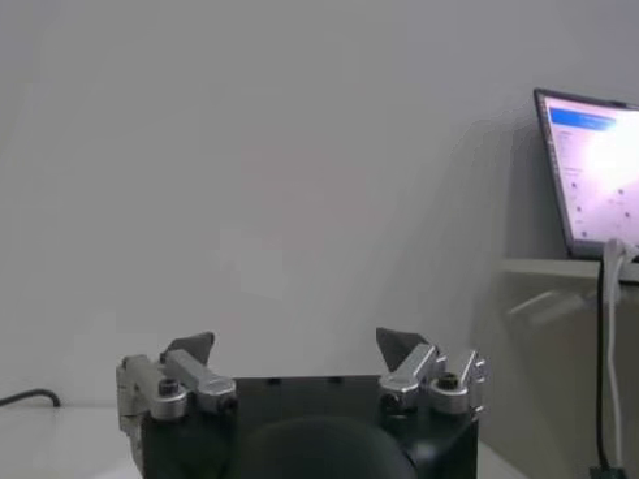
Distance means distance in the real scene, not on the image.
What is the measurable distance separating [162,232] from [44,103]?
0.688 ft

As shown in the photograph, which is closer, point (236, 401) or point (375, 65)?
point (236, 401)

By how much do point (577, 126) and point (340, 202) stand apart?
0.359m

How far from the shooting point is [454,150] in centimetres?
63.8

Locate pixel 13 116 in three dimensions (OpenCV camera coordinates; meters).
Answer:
(-0.370, -0.149, 0.493)

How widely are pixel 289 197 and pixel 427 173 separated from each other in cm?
20.2

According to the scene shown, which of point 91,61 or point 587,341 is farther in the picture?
point 587,341

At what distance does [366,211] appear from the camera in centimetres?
60.2

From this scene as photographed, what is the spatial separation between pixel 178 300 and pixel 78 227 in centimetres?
15.2

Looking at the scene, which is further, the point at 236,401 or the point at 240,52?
the point at 240,52

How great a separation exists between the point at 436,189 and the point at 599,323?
0.269 m

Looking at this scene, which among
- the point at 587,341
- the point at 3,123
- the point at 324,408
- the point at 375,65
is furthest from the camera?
the point at 587,341

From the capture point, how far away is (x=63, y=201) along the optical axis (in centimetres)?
50.6

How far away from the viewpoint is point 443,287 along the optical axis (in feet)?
2.055

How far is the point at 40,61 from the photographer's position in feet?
1.642

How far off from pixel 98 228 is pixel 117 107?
0.503ft

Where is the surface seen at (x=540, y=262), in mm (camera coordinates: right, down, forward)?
(269, 28, 547)

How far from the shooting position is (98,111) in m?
0.517

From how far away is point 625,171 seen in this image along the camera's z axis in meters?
0.639

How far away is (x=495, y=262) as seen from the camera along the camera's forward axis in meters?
0.648

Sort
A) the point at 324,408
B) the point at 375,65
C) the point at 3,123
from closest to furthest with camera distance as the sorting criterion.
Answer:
1. the point at 324,408
2. the point at 3,123
3. the point at 375,65

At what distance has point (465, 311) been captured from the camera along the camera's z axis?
0.634 meters

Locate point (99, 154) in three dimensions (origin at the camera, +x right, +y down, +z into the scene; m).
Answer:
(-0.274, -0.106, 0.517)
